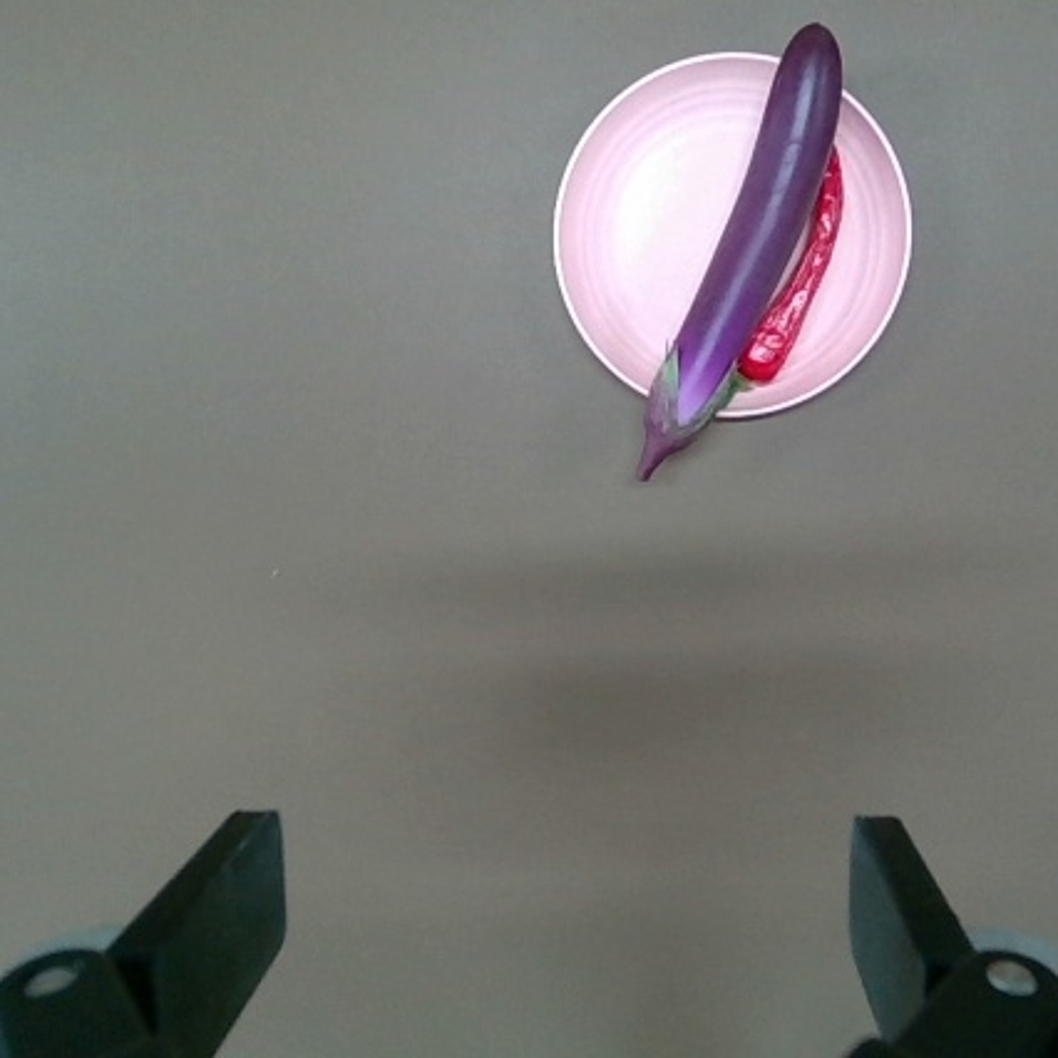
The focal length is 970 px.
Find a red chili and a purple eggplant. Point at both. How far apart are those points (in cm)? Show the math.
Red chili: at (768, 348), depth: about 53.2 cm
Purple eggplant: at (699, 381), depth: about 50.4 cm
Gap in the image plane: about 4.5 cm
Depth gap = 53.2 - 50.4 = 2.8 cm
Distance = sqrt(gap in the image plane^2 + depth gap^2) = sqrt(4.5^2 + 2.8^2) = 5.3 cm
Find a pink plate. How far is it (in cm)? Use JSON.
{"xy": [654, 175], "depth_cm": 54.5}
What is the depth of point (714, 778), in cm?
59.2
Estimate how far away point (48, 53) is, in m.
0.563
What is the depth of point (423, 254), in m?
0.565
